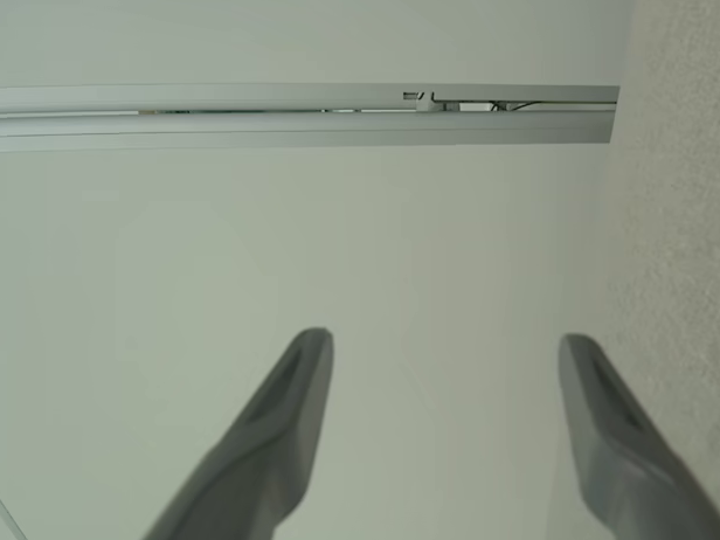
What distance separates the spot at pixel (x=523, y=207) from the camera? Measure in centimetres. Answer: About 71.4 cm.
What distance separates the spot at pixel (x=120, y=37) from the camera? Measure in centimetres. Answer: About 67.4 cm.
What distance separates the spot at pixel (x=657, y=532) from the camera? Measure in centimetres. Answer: About 6.3 cm.
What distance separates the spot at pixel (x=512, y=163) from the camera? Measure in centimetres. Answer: About 68.8 cm.
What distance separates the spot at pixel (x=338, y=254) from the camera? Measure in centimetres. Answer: About 77.5 cm.
